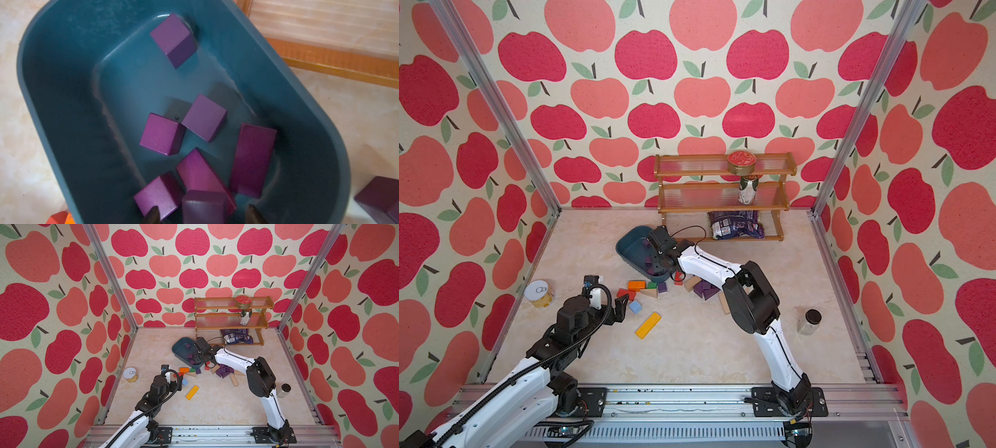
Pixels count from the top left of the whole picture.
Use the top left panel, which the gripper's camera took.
What depth does the camera see the bin located at (x=56, y=111) at? Measure in centimetres.
Around 12.9 centimetres.
The bin located at (x=56, y=111), relative to the gripper: left side or right side?
Left.
Homework: given the wrist camera view, must the robot's hand move up or down to point directly at the bin located at (x=56, y=111)?
Up.
